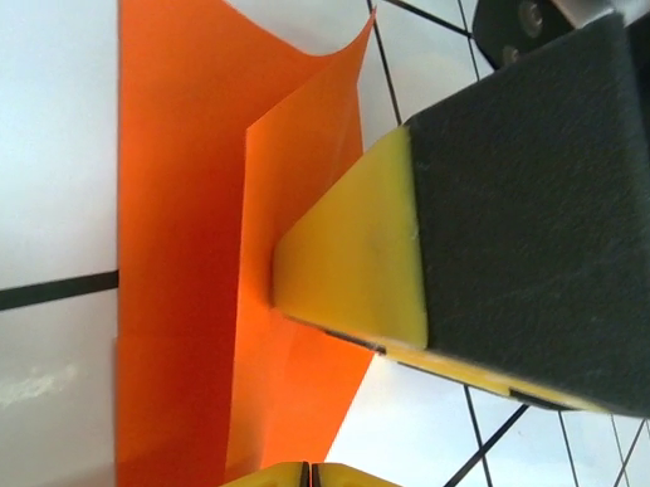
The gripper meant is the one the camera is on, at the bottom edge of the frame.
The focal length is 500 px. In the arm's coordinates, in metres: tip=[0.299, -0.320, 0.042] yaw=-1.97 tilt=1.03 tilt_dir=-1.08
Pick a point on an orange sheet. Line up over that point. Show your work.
Orange sheet: at (201, 73)
Spot straight below the gripper: (208, 476)
Offset right in the picture ≈ -0.012 m
Offset up in the picture ≈ 0.102 m
Picture right, in the arm's axes = (cos(yaw), sin(yaw)) = (cos(-1.97), sin(-1.97)) = (-0.389, -0.921)
Picture up, in the arm's axes = (-sin(yaw), cos(yaw)) = (0.921, -0.389)
Move = offset right × picture right + offset up × picture up = -0.012 × (-0.389, -0.921) + 0.102 × (0.921, -0.389) = (0.099, -0.029) m
Target = tip + move = (0.299, -0.320) + (0.099, -0.029) = (0.398, -0.349) m
Length of the move = √(0.099² + (-0.029)²) = 0.103 m
Already lined up (within 0.02 m)? 0.103 ≥ 0.02, so no
